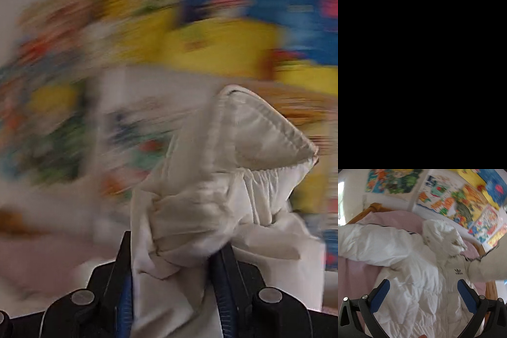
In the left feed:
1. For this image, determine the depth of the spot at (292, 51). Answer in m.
about 0.574 m
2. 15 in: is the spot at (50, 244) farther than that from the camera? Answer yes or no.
yes
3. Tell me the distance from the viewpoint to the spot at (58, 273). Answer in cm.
about 61.3 cm
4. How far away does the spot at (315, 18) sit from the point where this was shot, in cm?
about 54.1 cm
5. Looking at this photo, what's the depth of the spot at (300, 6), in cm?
about 54.9 cm
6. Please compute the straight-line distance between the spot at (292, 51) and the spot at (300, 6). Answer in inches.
about 4.5 in
